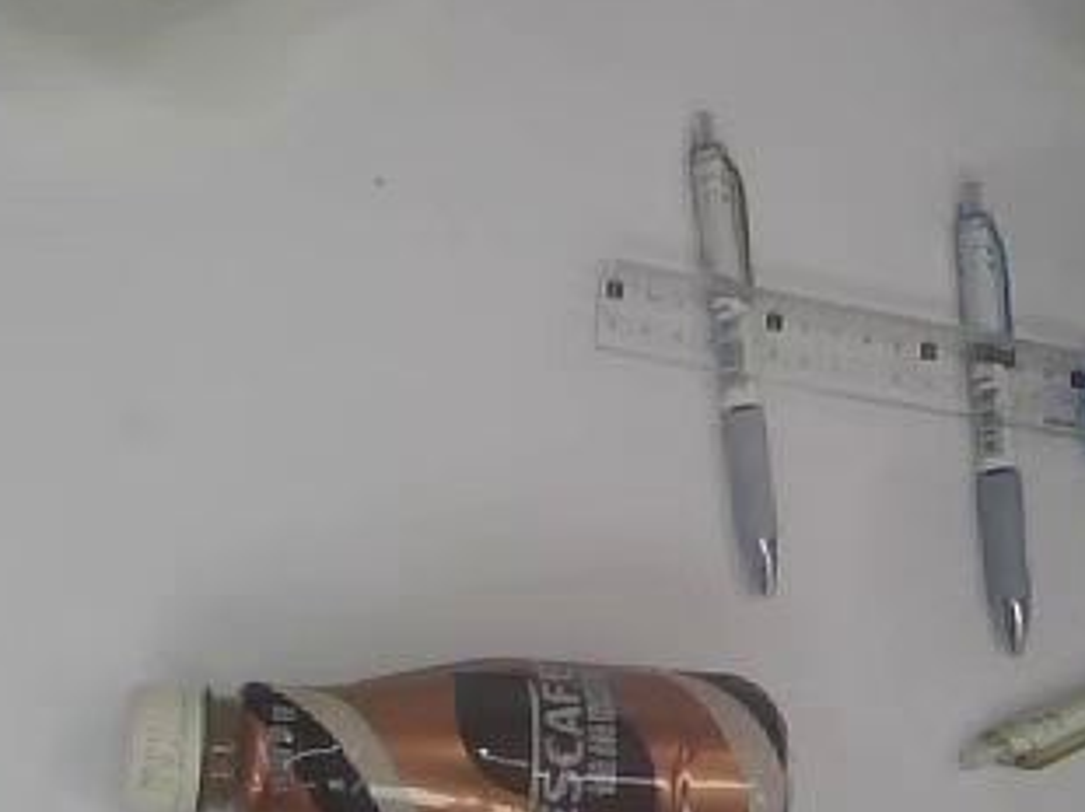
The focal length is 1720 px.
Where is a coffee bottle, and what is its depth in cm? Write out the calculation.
Position in the image: (509, 775)
Opposite edges: (129, 751), (789, 786)
Span in pixels = √((789 − 129)² + (786 − 751)²) = 661 px
Real span ≈ 16.2 cm
Depth = focal length × real span ÷ span in pixels = 1720 × 16.2 ÷ 661 = 42.2 cm
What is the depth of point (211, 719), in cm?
41.6
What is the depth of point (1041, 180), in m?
0.55
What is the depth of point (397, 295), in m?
0.49
